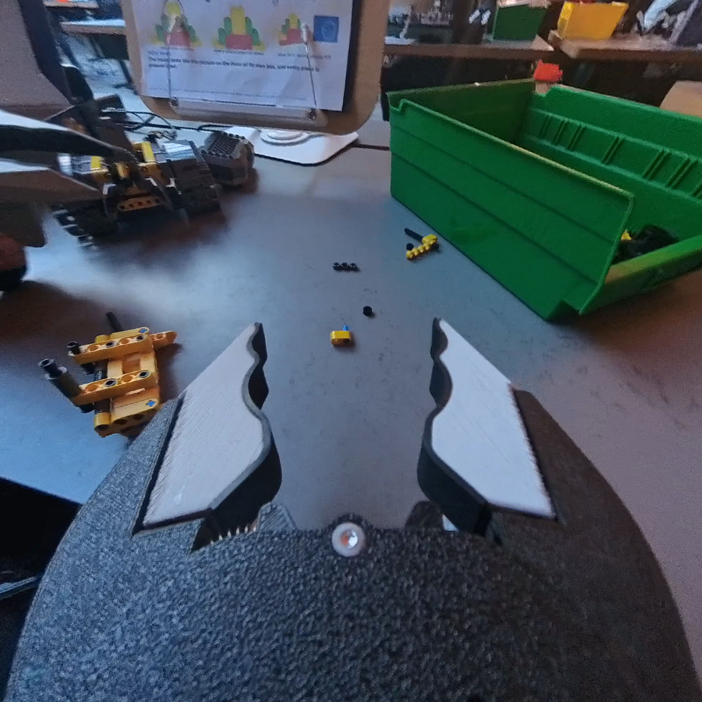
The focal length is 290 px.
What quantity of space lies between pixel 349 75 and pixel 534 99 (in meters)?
0.235

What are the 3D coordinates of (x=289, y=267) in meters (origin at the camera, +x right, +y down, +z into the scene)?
(-0.061, -0.082, 0.288)

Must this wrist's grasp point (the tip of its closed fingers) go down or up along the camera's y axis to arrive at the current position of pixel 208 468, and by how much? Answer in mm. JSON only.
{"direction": "down", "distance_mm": 41}

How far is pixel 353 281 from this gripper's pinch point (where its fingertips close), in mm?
132

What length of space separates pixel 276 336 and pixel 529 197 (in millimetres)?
212

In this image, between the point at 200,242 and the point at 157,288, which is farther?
the point at 200,242

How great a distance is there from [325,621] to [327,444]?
0.135 metres

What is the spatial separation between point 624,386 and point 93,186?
48.0 centimetres

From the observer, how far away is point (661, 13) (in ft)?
4.410

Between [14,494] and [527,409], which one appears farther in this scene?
[14,494]

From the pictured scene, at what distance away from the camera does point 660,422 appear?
186 millimetres

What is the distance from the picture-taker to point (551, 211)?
7.89 inches

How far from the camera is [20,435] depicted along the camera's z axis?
177 mm

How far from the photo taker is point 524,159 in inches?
8.04

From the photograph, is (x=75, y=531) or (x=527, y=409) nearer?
(x=75, y=531)

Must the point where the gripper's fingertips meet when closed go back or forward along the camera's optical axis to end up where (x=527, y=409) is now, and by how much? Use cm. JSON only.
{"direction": "back", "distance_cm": 6.8}

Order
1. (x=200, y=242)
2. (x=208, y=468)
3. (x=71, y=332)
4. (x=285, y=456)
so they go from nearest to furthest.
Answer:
(x=208, y=468) → (x=285, y=456) → (x=71, y=332) → (x=200, y=242)

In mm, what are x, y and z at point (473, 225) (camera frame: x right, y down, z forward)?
(113, -116, 272)

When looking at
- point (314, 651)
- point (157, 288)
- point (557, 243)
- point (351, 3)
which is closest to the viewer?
point (314, 651)

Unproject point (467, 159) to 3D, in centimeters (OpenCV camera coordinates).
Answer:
(9.9, -16.3, 25.0)

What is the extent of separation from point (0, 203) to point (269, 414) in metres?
0.222

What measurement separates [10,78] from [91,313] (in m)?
0.486

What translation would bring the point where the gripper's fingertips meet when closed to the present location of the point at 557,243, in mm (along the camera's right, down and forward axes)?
(144, -61, 52)

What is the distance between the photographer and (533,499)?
0.062m

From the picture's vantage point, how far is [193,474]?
0.066 meters

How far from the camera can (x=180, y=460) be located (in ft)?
0.227

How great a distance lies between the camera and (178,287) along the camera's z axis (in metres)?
0.266
